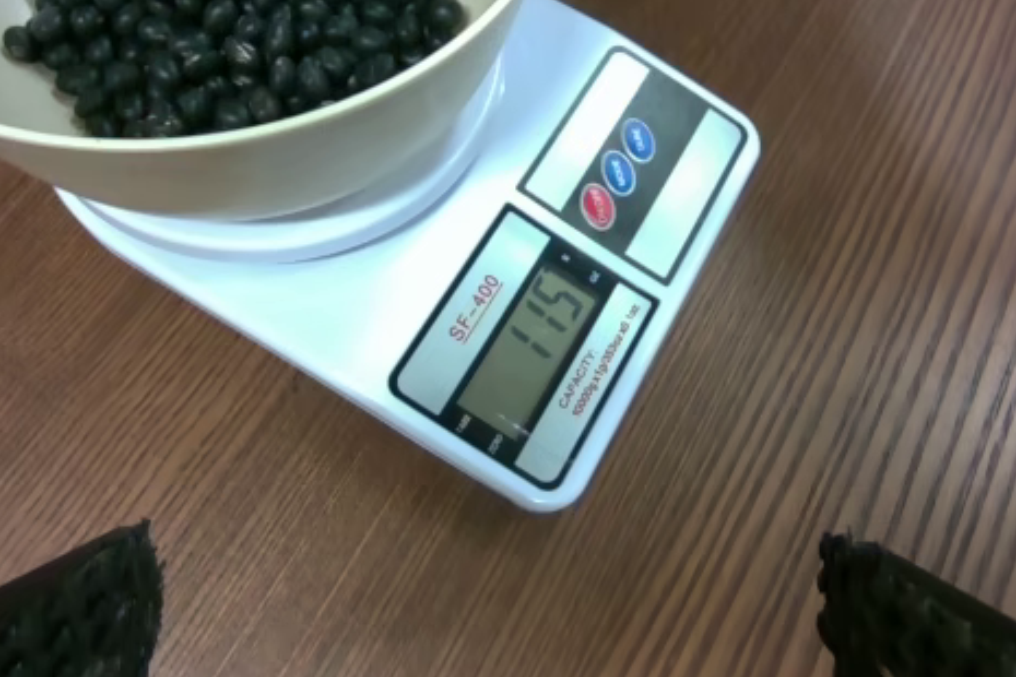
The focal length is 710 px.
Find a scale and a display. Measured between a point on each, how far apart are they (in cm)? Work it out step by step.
Scale: pixel (473, 293), depth ~ 20.8 cm
Display: pixel (508, 387), depth ~ 20.3 cm
Gap in the image plane ~ 2.9 cm
Depth gap = 20.8 - 20.3 = 0.5 cm
Total distance = sqrt(gap in the image plane**2 + depth gap**2) = sqrt(2.9**2 + 0.5**2) = 2.9 cm
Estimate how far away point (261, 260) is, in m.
0.20
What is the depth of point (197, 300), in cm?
20.6
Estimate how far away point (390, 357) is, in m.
0.20
